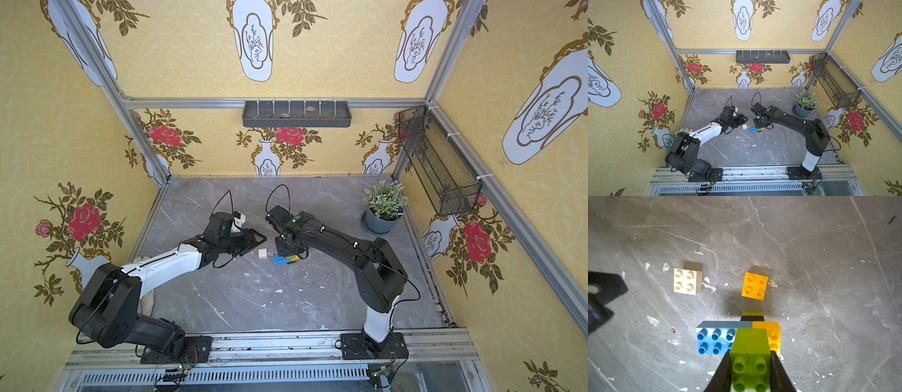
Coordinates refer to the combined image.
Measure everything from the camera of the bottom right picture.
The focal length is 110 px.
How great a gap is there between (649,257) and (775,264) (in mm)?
174

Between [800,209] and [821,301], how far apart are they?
0.117 m

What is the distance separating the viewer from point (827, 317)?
163mm

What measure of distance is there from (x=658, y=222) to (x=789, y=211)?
16.9 cm

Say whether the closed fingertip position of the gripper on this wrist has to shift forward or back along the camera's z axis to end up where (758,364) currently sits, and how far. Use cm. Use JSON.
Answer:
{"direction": "back", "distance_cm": 1.9}

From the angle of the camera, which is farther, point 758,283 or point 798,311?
point 798,311

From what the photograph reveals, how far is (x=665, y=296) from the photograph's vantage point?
161 millimetres

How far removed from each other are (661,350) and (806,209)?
0.286 m

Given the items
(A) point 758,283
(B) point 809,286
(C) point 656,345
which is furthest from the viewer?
(C) point 656,345

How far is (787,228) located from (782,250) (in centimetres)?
2.6

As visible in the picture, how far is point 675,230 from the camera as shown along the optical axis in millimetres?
144

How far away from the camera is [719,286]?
0.157m

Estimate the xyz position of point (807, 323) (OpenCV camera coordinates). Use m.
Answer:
(0.087, 0.041, 0.165)

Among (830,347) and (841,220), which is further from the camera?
(830,347)

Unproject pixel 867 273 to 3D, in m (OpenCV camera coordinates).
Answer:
(0.162, -0.027, 0.150)

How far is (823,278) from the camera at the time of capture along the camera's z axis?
152 millimetres

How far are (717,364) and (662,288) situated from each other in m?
0.138

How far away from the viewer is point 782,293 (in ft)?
0.515

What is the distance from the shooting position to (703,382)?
0.189m

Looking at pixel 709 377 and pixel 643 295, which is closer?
pixel 643 295

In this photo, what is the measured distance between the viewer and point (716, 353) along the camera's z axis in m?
0.121

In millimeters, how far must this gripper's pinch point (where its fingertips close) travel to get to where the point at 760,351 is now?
20

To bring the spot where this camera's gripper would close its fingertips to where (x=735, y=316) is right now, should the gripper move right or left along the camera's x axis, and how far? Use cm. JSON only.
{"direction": "left", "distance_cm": 2.2}

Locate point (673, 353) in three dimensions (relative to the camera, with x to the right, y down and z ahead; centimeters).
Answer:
(-12.4, 9.0, 17.9)

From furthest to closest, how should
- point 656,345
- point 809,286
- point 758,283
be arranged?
point 656,345
point 809,286
point 758,283

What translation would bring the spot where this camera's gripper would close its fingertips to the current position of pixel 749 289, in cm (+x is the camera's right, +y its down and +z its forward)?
(0.0, -5.6, 3.9)

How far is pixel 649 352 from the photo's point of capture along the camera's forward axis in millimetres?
180
